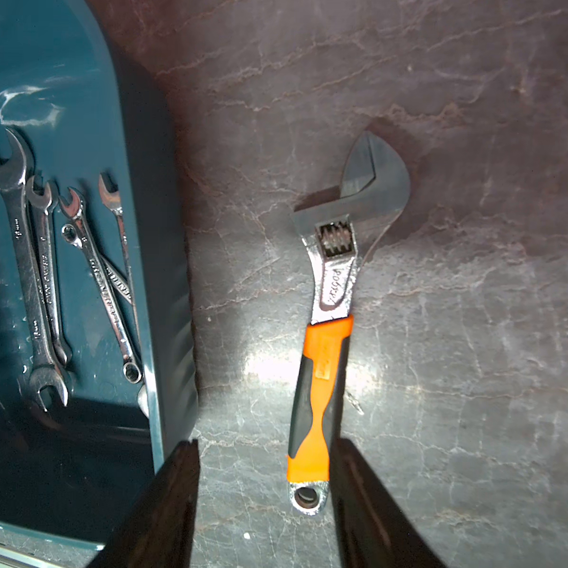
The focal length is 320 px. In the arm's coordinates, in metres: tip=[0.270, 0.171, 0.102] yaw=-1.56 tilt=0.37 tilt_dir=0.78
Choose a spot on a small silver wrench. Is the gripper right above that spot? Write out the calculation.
Small silver wrench: pixel (8, 174)
Where the gripper would land: (302, 350)
Offset right in the image ~ -0.187 m
Offset up in the image ~ 0.088 m
Image right, in the arm's axes = (cos(yaw), sin(yaw)) = (cos(-1.56), sin(-1.56)) = (0.011, -1.000)
Image up, in the arm's axes = (-sin(yaw), cos(yaw)) = (1.000, 0.011)
Move = offset right * image right + offset up * image up = -0.187 * (0.011, -1.000) + 0.088 * (1.000, 0.011) = (0.086, 0.188) m
New position = tip + move = (0.270, 0.171) + (0.086, 0.188) = (0.356, 0.359) m
Length of the move = sqrt(0.086**2 + 0.188**2) = 0.207 m
Lined up (within 0.02 m)? 0.207 >= 0.02, so no
